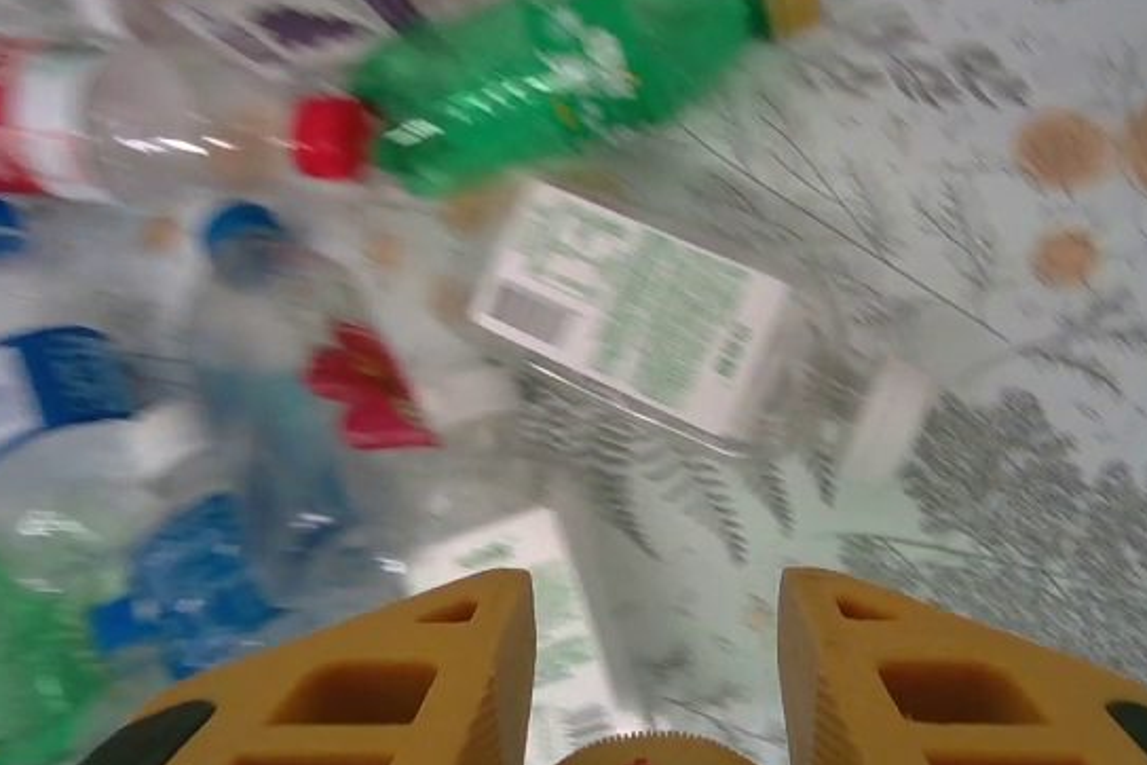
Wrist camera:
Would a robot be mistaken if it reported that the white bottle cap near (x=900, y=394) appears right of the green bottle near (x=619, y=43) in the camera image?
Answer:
no
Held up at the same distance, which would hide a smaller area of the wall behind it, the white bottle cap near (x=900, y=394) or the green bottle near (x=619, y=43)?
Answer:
the white bottle cap
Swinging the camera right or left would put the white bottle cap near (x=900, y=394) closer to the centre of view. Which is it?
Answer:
right
